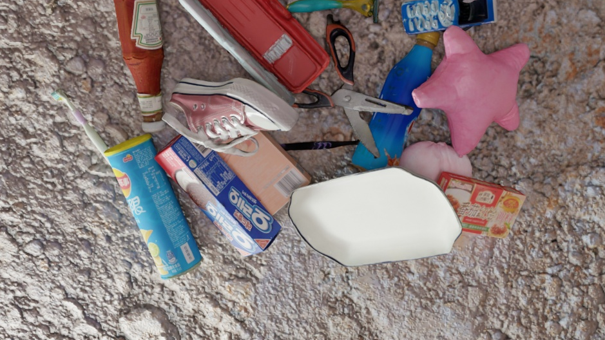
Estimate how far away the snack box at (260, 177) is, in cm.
88.1
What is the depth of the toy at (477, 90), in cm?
81.9
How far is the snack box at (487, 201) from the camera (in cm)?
86.2
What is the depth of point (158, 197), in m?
0.846
